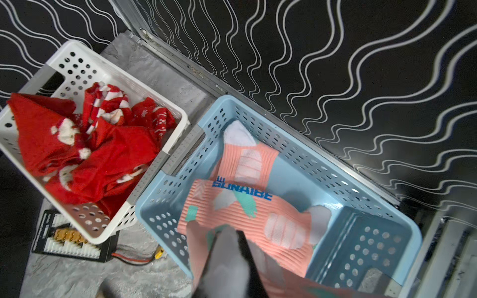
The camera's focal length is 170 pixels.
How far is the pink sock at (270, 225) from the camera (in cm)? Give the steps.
Physical span ~ 19.7 cm
Edges: (187, 196), (316, 242)
Apparent span = sqrt((316 - 187)**2 + (242 - 196)**2) = 137 px
Depth = focal length * physical span / apparent span = 170 * 19.7 / 137 = 24.4 cm
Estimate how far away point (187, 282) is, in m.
0.27
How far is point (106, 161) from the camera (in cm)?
24.6
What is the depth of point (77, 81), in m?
0.35
